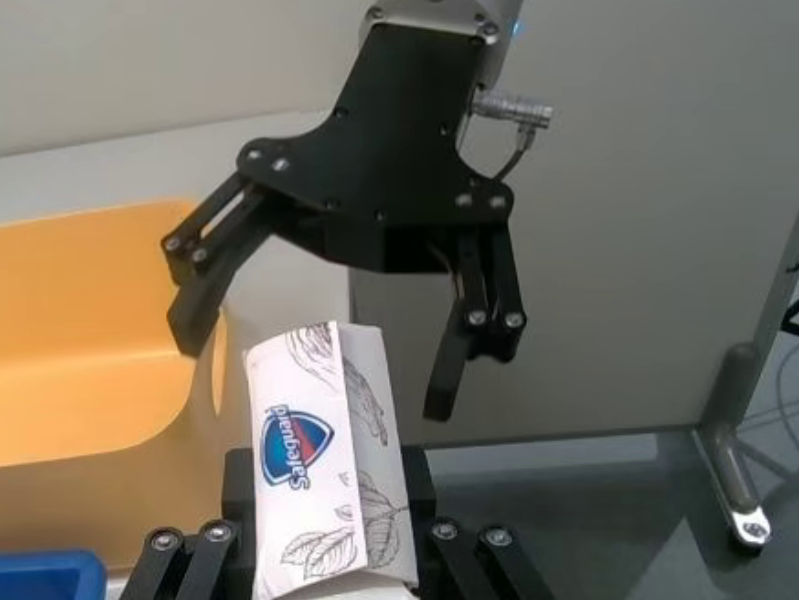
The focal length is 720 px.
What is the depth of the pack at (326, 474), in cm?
15.3
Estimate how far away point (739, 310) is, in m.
1.022
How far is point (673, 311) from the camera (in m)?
1.027
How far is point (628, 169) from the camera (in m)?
0.857
